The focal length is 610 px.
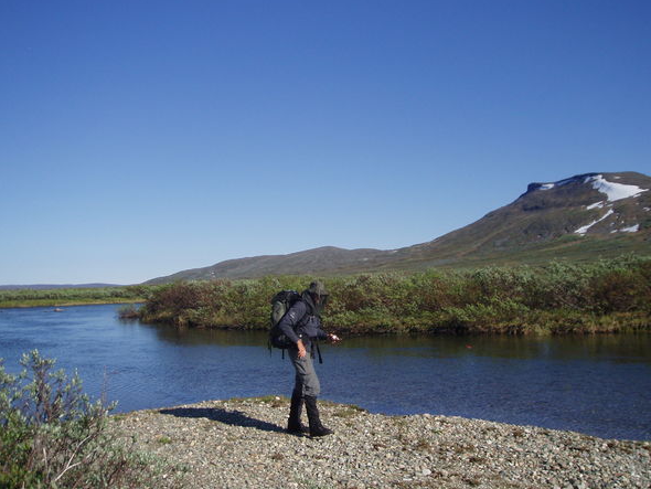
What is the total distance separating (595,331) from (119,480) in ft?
102

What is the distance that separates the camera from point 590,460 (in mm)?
10710

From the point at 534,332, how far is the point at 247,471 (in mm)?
26365

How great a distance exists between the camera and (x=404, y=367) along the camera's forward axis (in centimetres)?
2486

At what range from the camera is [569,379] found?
20.5 meters

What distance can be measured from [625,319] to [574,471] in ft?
82.6

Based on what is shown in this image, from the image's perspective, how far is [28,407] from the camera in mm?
5916

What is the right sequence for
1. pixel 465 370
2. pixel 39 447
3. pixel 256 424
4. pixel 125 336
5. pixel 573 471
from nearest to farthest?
pixel 39 447 → pixel 573 471 → pixel 256 424 → pixel 465 370 → pixel 125 336

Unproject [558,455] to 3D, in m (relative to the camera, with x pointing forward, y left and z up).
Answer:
(11.08, -4.18, -3.78)

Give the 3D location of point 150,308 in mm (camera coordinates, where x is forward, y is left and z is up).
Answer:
(59205, 16865, -6180)

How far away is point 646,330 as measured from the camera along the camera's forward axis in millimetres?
31405

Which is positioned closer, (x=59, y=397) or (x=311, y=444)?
(x=59, y=397)

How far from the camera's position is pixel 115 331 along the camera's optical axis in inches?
1906

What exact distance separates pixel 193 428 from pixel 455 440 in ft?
18.0

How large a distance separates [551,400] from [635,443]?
5557 millimetres

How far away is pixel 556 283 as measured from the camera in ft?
115

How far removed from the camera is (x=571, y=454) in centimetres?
1117

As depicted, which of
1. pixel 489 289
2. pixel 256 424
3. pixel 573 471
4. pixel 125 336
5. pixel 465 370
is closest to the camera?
pixel 573 471

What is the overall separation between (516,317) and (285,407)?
22185 millimetres

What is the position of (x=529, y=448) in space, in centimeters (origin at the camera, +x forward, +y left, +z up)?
(1157, -381, -382)

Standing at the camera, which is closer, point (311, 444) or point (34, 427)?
point (34, 427)

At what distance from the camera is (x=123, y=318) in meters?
61.0
